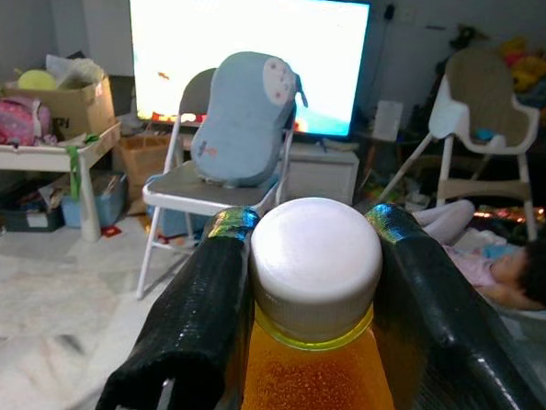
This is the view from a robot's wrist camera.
Question: So how far is the spot at pixel [336, 331] from the spot at pixel [39, 368] in mm? Roughly is fine. Leave out the unit.
Answer: 1207

Question: Camera distance of the spot at pixel [48, 308] in mm? Roughly is fine. Leave out the unit.
Answer: 1206

Question: Compute the depth of the spot at pixel [91, 313] in camera coordinates. In mm, please. Roughly is fine. Leave out the unit.
Answer: 1200

Question: Work out how far the spot at pixel [324, 320] is from the camera's viewpoint. In mm, please. Roughly is fine. Leave out the unit.
Answer: 74

Question: The spot at pixel [324, 320] from the spot at pixel [91, 313], distance in mm? Roughly is fine. Leave out the unit.
Answer: 1309

Question: Less than 2000 millimeters between the lens and the spot at pixel [294, 89]? (yes/no)
Answer: yes

Question: How far back from the lens is the spot at pixel [336, 331] in mm? Roughly is fine. Leave out the unit.
Answer: 79

Question: distance camera the spot at pixel [347, 319]
In mm, please. Roughly is fine. Leave out the unit.
Answer: 75

